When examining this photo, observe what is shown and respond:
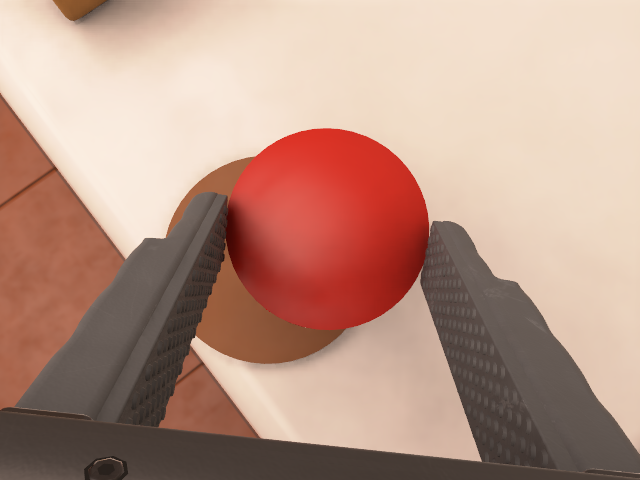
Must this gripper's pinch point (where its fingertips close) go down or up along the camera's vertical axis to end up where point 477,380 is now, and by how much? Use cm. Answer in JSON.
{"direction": "down", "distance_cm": 3.2}

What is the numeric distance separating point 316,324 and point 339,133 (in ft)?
0.218

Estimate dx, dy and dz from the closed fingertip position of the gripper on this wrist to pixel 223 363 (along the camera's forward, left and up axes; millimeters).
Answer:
(80, 48, -59)

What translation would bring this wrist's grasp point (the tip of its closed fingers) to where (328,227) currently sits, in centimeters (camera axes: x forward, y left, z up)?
(-0.8, -0.1, 0.4)

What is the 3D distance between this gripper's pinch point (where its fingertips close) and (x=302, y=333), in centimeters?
8.8

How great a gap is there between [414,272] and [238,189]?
6.6cm

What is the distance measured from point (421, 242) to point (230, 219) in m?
0.066

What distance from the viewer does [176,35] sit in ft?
1.000

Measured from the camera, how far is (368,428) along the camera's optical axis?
28.6 cm

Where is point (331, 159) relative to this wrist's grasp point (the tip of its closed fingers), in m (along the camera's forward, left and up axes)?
(-0.002, -0.002, 0.027)

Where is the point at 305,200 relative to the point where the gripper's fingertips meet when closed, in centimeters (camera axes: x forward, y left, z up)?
(-0.7, 0.7, 1.3)

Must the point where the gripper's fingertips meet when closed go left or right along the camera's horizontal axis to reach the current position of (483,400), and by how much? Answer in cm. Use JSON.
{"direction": "right", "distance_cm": 3.3}

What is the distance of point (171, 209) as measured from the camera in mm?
293

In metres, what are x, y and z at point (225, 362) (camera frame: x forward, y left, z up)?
(0.288, 0.045, -0.058)

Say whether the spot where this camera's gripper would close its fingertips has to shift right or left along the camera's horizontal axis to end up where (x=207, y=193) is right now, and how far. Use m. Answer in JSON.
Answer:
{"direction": "left", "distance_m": 0.039}

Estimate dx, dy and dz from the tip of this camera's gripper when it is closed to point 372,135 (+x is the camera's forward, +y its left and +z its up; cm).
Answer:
(9.7, -2.4, 5.3)

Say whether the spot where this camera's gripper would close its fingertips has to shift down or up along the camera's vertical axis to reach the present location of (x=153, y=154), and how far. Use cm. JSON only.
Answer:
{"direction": "up", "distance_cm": 4.2}

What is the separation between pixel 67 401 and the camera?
3.73 inches

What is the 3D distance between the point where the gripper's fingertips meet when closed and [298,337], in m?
0.089

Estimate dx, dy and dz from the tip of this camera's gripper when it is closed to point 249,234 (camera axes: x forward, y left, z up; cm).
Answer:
(-0.7, 2.6, 0.2)
